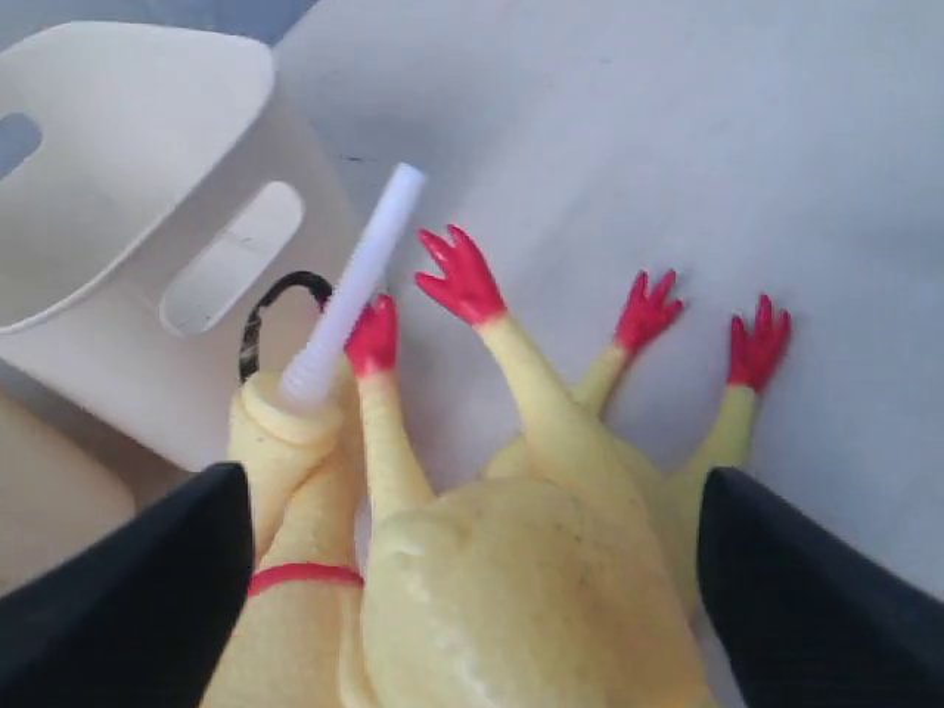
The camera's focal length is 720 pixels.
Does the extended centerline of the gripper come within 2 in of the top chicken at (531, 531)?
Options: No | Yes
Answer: Yes
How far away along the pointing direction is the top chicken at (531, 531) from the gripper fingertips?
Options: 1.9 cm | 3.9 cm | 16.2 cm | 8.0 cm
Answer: 3.9 cm
